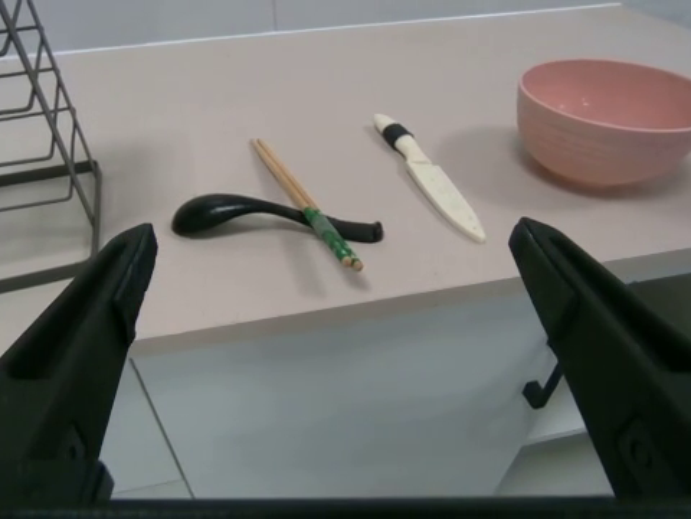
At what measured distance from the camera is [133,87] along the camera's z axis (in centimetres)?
57.9

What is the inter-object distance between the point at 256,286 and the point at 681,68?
653mm

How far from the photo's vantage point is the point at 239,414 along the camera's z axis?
37.8 centimetres

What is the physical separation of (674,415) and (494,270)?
0.268 metres

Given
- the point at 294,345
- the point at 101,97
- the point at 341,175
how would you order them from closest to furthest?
1. the point at 294,345
2. the point at 341,175
3. the point at 101,97

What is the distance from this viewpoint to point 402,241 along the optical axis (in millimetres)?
360

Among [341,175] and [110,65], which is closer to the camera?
[341,175]

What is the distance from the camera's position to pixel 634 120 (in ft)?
1.497

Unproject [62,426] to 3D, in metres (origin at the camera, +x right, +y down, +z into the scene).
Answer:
(-0.046, 0.027, 0.072)

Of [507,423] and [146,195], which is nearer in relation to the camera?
[146,195]

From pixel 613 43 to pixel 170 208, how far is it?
0.695 m

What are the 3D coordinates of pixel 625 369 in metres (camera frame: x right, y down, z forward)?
(0.049, 0.020, 0.088)

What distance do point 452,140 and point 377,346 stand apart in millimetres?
234

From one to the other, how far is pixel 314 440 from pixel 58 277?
263 mm

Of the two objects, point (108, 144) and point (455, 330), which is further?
point (108, 144)

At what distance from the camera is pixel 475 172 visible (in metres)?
0.438

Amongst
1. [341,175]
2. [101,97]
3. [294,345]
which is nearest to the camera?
[294,345]

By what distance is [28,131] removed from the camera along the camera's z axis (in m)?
0.485

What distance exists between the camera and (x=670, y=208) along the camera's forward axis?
40.4 centimetres

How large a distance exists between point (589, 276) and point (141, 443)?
37.7 centimetres

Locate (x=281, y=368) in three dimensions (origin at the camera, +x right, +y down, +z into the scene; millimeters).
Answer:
(-48, 81, 349)

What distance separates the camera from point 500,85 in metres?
0.597

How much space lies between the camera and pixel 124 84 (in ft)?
1.927
